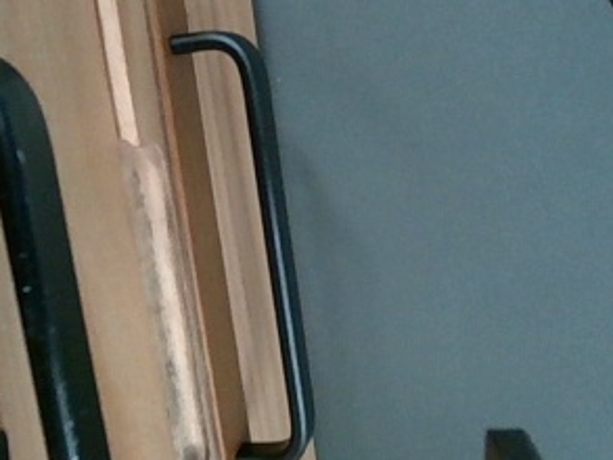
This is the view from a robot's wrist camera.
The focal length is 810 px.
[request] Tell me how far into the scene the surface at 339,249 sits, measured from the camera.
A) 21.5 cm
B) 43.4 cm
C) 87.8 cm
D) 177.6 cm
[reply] B) 43.4 cm
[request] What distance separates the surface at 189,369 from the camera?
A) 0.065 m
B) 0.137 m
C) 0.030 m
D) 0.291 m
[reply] D) 0.291 m
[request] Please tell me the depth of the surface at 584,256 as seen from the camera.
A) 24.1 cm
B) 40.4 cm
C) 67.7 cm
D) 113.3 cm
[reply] B) 40.4 cm
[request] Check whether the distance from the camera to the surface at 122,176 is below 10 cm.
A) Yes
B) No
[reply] B) No
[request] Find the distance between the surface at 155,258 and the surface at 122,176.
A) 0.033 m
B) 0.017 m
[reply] A) 0.033 m
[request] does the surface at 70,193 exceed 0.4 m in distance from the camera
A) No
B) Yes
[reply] A) No
